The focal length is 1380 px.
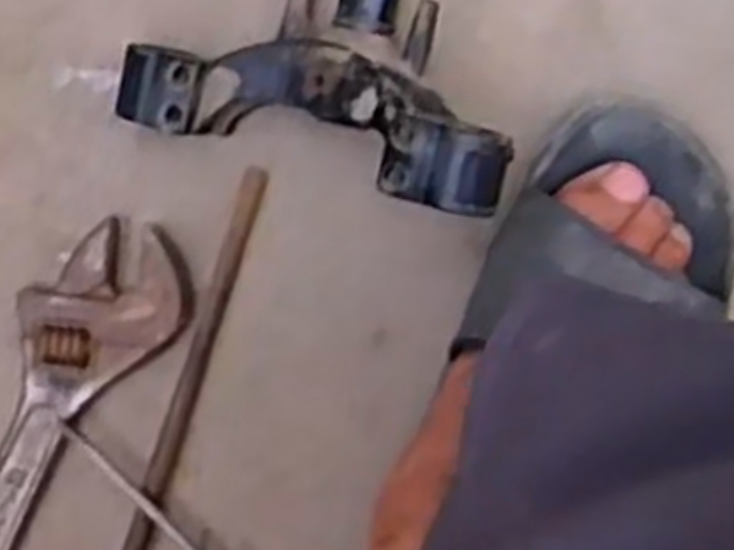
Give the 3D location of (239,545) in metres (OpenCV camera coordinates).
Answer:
(-0.058, 0.124, 0.648)

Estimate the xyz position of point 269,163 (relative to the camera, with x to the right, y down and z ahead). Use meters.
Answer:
(-0.043, -0.051, 0.624)

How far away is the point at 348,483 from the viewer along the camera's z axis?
0.644 meters

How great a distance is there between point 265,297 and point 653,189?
181 millimetres

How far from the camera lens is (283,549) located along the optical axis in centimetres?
64.8

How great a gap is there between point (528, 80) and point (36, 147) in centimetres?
22.3

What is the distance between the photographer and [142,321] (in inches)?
24.39

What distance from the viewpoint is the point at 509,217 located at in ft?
1.963

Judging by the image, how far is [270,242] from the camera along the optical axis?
0.630 meters

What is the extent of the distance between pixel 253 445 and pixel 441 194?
176 mm

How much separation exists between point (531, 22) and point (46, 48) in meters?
0.217

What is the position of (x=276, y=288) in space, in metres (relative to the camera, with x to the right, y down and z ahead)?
(-0.040, 0.006, 0.635)

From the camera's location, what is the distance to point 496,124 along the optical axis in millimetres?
590

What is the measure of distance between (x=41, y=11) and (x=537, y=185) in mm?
235

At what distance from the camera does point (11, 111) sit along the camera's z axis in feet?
2.075

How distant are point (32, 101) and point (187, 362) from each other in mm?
136

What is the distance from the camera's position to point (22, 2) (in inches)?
24.63

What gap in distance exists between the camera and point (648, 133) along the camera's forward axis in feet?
1.905
